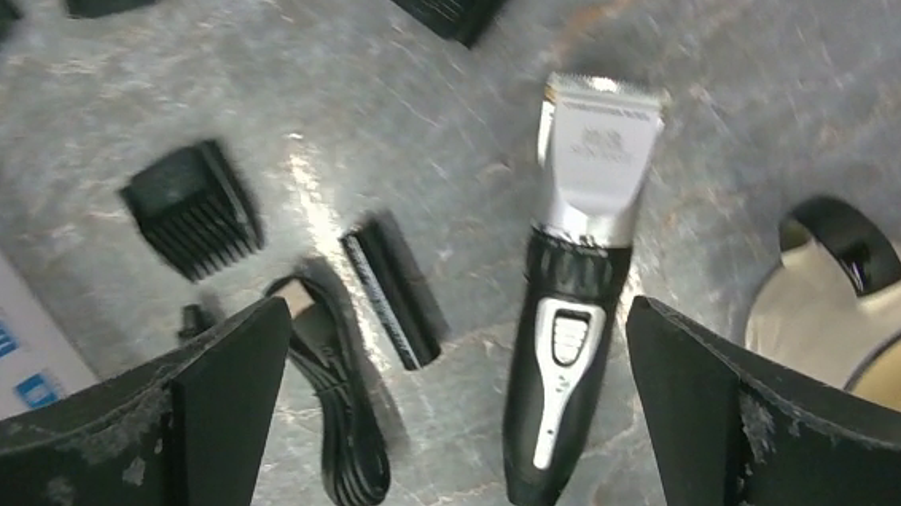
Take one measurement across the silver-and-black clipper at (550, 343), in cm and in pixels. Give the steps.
True span ≈ 17.9 cm
Edge pixels: (515, 504), (610, 80)
Apparent span = √((610 - 515)² + (504 - 80)²) = 435 px
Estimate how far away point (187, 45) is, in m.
0.259
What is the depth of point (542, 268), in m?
0.231
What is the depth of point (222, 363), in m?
0.109
